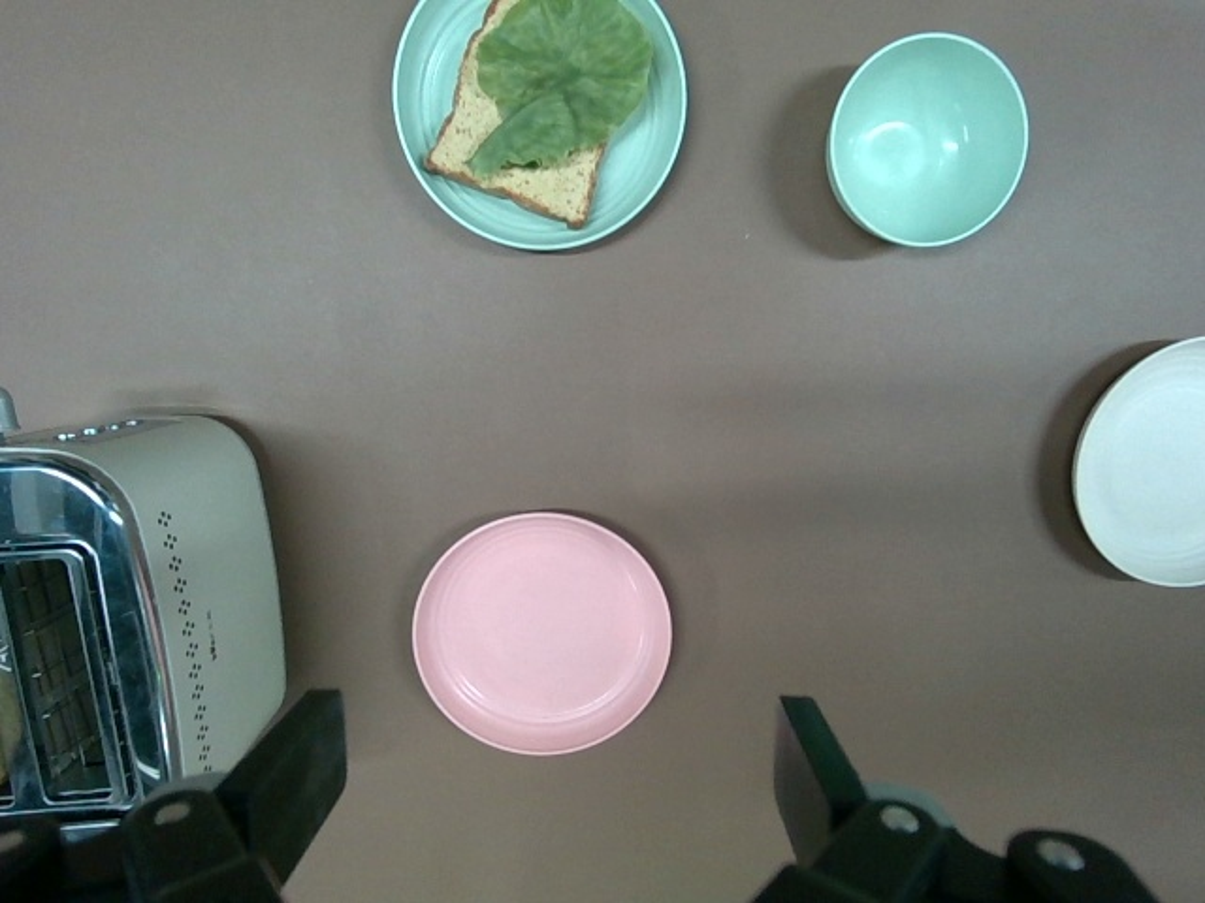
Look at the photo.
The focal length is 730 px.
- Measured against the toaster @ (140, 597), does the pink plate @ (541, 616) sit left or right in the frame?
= right
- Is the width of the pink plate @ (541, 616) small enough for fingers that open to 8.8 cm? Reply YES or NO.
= NO
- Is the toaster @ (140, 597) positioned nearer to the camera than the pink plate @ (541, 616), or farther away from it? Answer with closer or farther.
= closer
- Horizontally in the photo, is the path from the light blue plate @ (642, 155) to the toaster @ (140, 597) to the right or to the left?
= left
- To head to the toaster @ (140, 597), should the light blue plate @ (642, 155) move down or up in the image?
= down
